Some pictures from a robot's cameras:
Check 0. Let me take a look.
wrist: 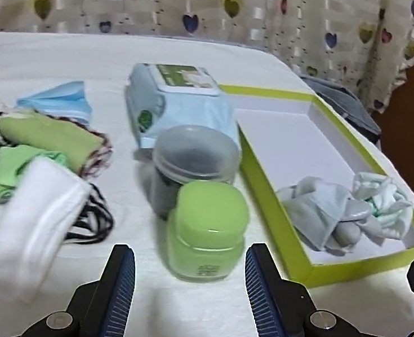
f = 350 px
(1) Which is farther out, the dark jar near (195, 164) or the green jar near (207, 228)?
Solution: dark jar
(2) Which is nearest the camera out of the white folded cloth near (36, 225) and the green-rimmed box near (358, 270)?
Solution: white folded cloth
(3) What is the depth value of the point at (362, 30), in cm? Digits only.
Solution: 96.8
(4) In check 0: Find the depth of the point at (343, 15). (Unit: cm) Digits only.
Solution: 92.2
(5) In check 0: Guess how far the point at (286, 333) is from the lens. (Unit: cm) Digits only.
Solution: 7.6
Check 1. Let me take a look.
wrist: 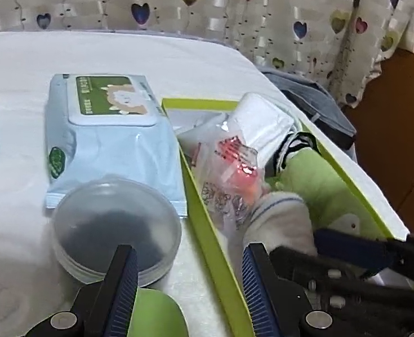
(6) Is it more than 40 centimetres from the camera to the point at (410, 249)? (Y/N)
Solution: N.
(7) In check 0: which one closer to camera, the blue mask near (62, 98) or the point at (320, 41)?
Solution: blue mask near (62, 98)
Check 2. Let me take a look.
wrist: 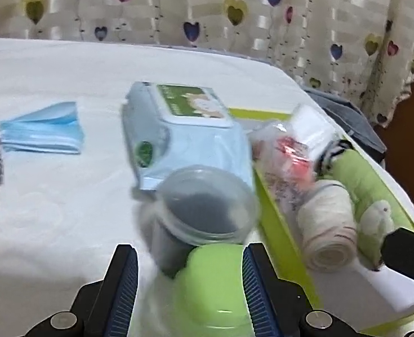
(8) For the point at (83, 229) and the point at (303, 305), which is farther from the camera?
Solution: point at (83, 229)
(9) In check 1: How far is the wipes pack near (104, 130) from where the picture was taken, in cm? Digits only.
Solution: 22.0
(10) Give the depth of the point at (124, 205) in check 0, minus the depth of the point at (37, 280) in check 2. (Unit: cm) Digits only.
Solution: 7.9
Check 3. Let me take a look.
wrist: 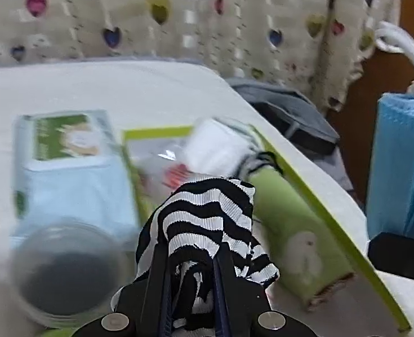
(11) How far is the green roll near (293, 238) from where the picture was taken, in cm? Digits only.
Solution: 24.3
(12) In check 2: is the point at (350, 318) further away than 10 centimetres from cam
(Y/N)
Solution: Y.
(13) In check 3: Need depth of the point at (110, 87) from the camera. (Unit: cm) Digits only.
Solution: 48.4
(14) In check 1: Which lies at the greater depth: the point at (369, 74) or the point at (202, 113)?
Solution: point at (369, 74)
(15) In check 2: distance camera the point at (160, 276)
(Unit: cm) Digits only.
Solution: 24.1
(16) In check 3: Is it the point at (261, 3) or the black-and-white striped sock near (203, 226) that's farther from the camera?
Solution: point at (261, 3)
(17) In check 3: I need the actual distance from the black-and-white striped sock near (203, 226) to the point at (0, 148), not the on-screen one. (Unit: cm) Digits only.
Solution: 31.8
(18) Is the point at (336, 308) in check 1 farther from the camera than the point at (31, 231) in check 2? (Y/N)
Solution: N.
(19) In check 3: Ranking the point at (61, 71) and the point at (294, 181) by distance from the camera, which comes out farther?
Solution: point at (61, 71)
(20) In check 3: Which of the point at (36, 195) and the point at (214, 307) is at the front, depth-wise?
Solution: point at (214, 307)
